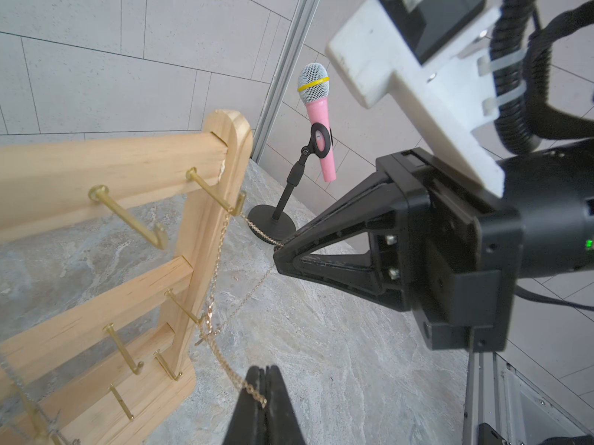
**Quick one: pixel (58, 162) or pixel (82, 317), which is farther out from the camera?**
pixel (82, 317)

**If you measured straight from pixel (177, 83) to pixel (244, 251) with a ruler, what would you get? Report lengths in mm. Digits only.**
331

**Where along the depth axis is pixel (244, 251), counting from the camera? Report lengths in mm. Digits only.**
447

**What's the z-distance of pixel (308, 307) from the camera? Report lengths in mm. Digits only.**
437

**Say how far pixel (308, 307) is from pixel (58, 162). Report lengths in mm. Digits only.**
411

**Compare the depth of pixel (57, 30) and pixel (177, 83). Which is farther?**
pixel (177, 83)

